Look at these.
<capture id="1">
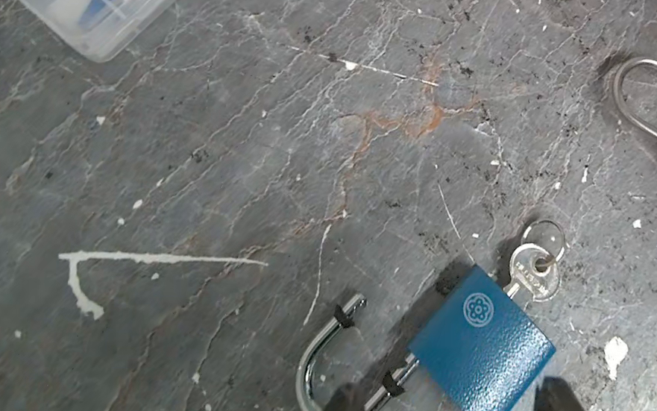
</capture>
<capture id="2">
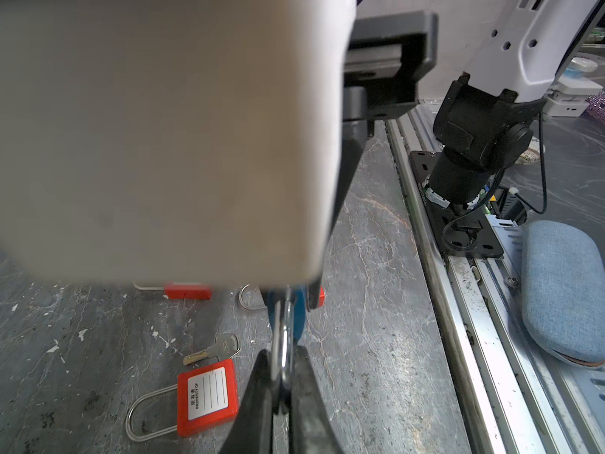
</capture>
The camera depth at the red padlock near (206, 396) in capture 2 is 20.3cm.
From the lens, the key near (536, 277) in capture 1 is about 16.9cm away.
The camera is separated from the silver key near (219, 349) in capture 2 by 24.2cm.
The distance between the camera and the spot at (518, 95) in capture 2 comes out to 25.4cm.
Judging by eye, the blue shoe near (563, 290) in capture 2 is 26.5cm from the camera.
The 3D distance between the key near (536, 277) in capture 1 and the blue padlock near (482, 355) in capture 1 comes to 3.2cm.
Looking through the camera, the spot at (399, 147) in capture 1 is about 19.1cm away.
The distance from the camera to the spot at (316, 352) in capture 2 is 24.6cm.
